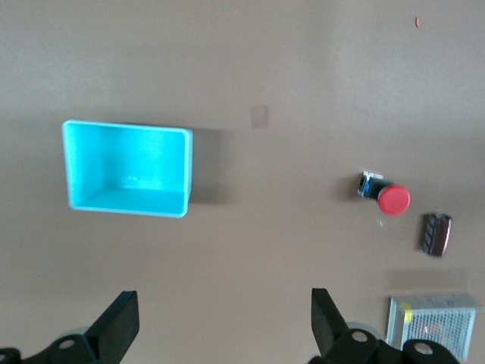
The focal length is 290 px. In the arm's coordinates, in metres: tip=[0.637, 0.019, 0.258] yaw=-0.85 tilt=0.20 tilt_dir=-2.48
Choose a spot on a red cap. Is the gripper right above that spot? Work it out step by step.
Red cap: at (395, 197)
Where the gripper would land: (239, 174)
Error right in the image ≈ 0.192 m
Error up in the image ≈ -0.014 m
Image right, in the arm's axes = (cos(yaw), sin(yaw)) = (cos(-0.85), sin(-0.85)) = (0.660, -0.751)
Image up, in the arm's axes = (-sin(yaw), cos(yaw)) = (0.751, 0.660)
Move = error right × image right + error up × image up = 0.192 × (0.660, -0.751) + (-0.014) × (0.751, 0.660) = (0.116, -0.153) m
Target = tip + move = (0.637, 0.019) + (0.116, -0.153) = (0.753, -0.134) m
Length of the move = √(0.116² + (-0.153)²) = 0.192 m
Lined up (within 0.02 m)? 0.192 ≥ 0.02, so no
